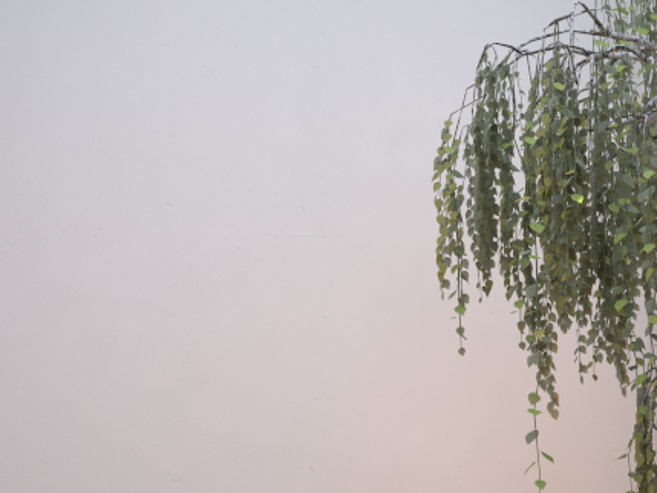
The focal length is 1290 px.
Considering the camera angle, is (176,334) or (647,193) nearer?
(647,193)

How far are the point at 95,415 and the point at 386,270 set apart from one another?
40.0 inches

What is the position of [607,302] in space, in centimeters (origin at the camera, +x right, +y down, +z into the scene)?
(55, 11, 277)

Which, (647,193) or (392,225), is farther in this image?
(392,225)

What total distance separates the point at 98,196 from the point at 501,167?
2.01 m

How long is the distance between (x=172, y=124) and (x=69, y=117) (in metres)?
0.28

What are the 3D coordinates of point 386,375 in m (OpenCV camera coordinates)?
(0.18, 0.45, 4.75)

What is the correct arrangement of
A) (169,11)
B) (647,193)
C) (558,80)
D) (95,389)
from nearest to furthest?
(647,193) → (558,80) → (95,389) → (169,11)

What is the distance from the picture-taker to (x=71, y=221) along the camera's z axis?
454 cm

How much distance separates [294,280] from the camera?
4.72 meters

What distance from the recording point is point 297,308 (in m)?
4.70

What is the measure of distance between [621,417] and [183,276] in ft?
5.37

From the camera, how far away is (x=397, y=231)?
4.87 meters

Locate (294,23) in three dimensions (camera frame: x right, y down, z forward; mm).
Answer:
(-118, -763, 4905)

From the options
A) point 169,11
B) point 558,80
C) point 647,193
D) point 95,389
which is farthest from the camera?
point 169,11

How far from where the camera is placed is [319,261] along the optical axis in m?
4.76

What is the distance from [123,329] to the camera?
452 centimetres

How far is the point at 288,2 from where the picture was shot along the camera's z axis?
16.1ft

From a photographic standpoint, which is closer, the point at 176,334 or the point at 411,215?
the point at 176,334

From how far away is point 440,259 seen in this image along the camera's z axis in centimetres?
286

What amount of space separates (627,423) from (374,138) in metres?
1.42

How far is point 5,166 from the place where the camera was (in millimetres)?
4521

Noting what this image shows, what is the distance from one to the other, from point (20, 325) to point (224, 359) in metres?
0.56
